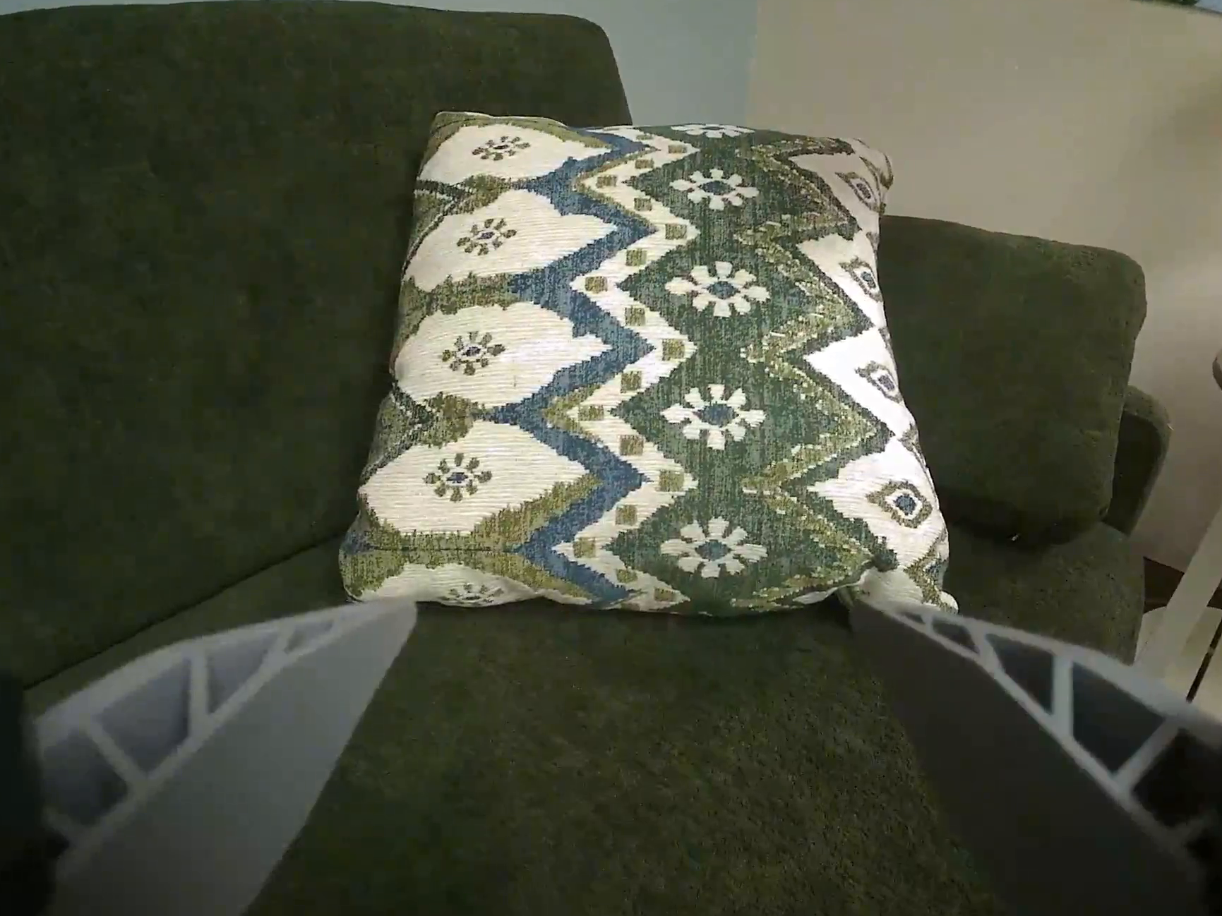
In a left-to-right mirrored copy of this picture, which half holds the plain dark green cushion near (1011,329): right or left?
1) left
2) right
1

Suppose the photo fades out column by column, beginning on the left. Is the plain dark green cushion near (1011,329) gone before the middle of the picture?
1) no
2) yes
1

